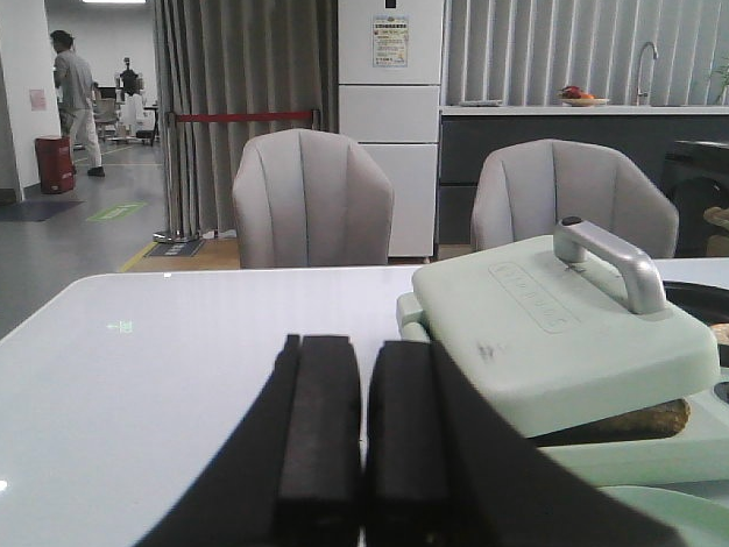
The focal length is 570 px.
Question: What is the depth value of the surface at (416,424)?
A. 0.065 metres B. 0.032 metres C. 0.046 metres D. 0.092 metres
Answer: D

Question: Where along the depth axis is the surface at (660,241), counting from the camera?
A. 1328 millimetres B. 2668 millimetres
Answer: A

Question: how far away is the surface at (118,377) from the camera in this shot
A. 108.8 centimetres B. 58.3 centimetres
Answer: B

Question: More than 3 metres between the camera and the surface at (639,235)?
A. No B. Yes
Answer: A

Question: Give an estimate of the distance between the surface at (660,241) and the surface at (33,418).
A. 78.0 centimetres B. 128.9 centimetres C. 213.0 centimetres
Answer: B

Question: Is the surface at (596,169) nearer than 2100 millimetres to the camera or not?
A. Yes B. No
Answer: A

